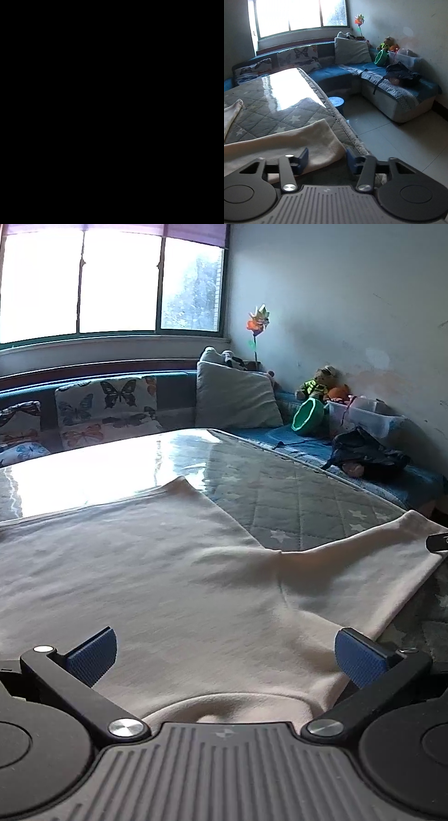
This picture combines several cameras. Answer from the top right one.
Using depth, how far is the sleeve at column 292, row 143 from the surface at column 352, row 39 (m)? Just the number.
2.23
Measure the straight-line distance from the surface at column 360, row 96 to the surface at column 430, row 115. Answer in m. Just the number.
0.98
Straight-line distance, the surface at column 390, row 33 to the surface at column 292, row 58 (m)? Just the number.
1.57
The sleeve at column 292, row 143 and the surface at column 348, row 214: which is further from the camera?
sleeve at column 292, row 143
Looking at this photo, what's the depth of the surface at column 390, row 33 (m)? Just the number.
1.64
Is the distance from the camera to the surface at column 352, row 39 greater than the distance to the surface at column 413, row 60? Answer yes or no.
yes
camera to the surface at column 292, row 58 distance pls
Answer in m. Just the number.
1.66
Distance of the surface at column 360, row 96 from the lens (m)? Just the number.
1.68
